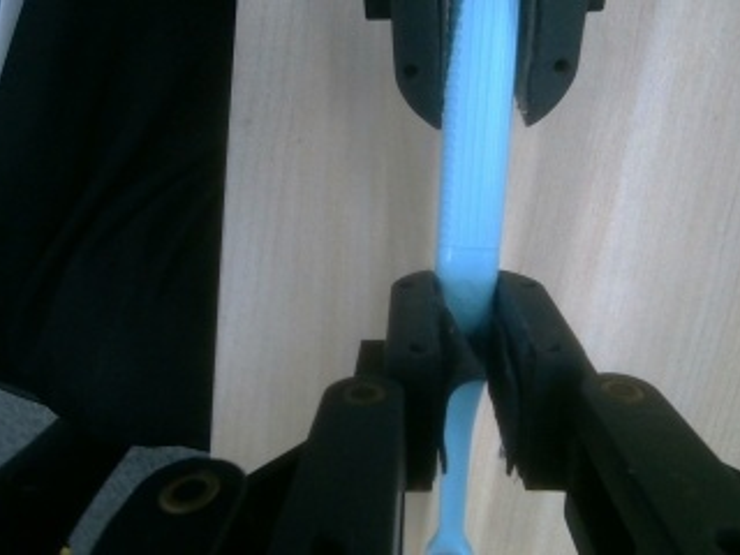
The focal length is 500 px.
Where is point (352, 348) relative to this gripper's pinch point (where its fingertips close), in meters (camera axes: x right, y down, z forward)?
(-0.024, 0.015, 0.046)

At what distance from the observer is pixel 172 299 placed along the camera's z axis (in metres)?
0.24

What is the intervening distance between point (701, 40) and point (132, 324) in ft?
0.79

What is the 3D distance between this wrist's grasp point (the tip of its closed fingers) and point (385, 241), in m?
0.04

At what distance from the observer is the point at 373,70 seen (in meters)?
0.14

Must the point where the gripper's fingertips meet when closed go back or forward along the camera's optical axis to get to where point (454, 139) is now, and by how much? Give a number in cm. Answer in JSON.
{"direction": "back", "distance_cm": 3.0}

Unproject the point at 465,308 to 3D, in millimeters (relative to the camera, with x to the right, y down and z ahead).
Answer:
(17, 6, 89)

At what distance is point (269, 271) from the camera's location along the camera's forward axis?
0.16 m

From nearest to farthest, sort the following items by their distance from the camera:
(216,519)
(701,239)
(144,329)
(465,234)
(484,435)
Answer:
(216,519), (465,234), (701,239), (484,435), (144,329)

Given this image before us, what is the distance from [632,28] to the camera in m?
0.12

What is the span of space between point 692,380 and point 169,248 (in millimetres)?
209

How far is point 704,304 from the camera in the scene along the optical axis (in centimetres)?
13.3

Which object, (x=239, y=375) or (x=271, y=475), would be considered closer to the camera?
(x=271, y=475)

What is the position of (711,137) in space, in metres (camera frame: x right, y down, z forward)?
(0.090, -0.037, 0.124)

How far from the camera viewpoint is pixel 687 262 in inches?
5.18

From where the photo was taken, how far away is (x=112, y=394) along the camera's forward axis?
0.25 meters

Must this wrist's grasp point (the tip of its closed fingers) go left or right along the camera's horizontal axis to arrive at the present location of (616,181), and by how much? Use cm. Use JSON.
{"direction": "right", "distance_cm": 4.8}

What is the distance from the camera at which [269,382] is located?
6.50 inches

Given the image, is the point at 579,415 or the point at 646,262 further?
the point at 646,262

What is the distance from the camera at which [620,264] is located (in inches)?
5.33

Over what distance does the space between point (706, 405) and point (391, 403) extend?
124mm

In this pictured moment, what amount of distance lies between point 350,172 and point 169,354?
0.15m

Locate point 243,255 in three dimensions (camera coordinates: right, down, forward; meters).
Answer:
(-0.038, -0.007, 0.157)

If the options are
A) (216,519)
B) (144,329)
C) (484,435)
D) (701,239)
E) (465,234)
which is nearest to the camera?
(216,519)

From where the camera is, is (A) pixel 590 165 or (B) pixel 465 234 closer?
(B) pixel 465 234

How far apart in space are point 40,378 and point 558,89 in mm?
267

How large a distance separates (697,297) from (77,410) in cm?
27.0
